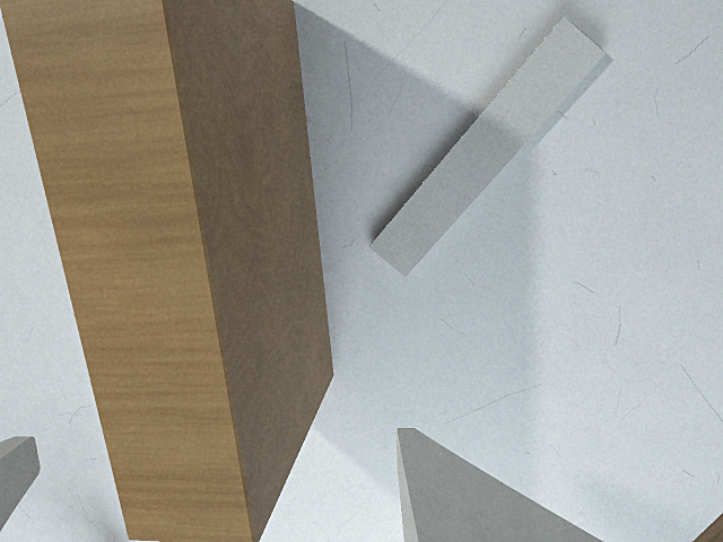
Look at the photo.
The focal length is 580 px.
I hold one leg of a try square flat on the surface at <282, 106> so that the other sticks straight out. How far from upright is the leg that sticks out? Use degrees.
90
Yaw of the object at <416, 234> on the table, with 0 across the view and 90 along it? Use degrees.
52
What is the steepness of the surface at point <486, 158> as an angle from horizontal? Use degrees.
0
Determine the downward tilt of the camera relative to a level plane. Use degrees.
70
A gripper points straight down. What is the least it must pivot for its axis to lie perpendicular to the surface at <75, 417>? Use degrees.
0
